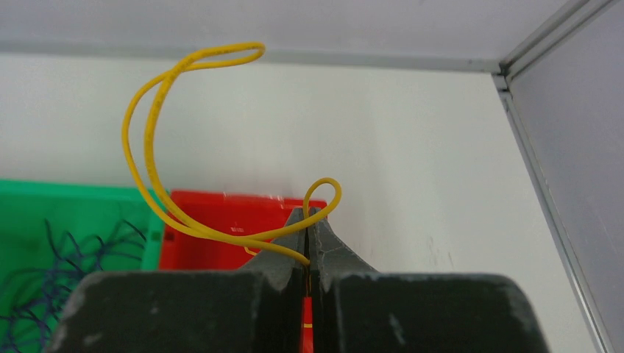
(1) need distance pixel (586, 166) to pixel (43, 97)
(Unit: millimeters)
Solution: 644
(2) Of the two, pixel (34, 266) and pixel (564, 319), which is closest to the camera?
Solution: pixel (34, 266)
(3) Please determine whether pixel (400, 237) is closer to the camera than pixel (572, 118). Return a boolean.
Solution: True
